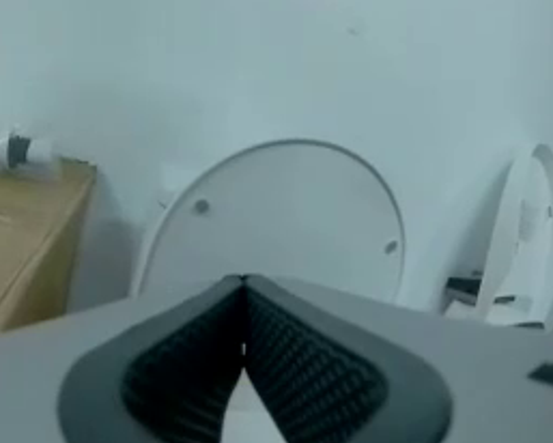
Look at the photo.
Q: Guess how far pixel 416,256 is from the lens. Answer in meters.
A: 0.832
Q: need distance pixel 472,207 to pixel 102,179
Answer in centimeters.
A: 90.1
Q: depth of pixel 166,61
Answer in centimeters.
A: 45.0
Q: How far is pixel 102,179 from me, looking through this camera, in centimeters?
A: 49.4
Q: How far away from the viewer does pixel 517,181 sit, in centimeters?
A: 78.9
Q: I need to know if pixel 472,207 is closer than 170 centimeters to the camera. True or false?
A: true
